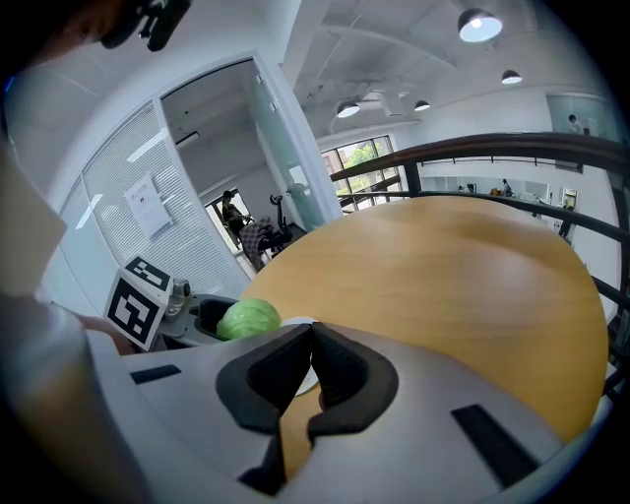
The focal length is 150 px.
Which is at a greater distance from the camera, the spot at (355, 151) or the spot at (392, 262)?
1. the spot at (355, 151)
2. the spot at (392, 262)
1
What's the camera depth reading for the spot at (376, 236)?
1. 10.1cm
2. 21.7cm
3. 100.2cm
4. 46.6cm
4
What's the z-distance of the spot at (409, 258) from the camera?
1. 9.9cm
2. 5.6cm
3. 17.6cm
4. 31.4cm
4
Could you estimate how far the spot at (381, 141) is from the camera?
1. 1060.1cm
2. 508.9cm
2
what's the real distance the spot at (415, 239) to the spot at (409, 258)
1. 4.4cm
2. 8.5cm
3. 2.2cm
2
What's the distance to the spot at (415, 239) from the camera position?
1. 76.2cm
2. 17.1cm
3. 36.0cm
4. 8.1cm
3
What's the distance from my viewpoint to the spot at (353, 336)?
1. 36.8cm
2. 8.4cm
3. 77.0cm
4. 17.6cm
2
